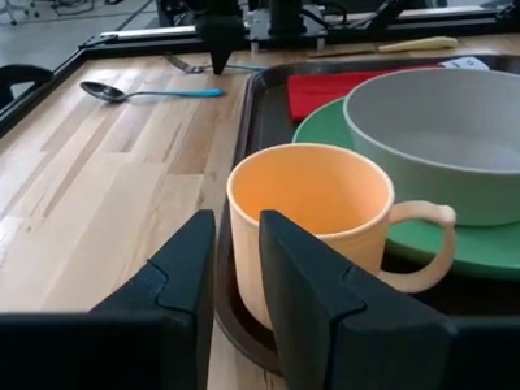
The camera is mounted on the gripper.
How far must I translate sideways so my jaws align with the bowl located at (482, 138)?
right by 23.0 cm

For alignment with the cup, is a left correction of the hand required?
no

Along the approach direction, how far must the gripper still advance to reach the cup?
approximately 13.9 cm

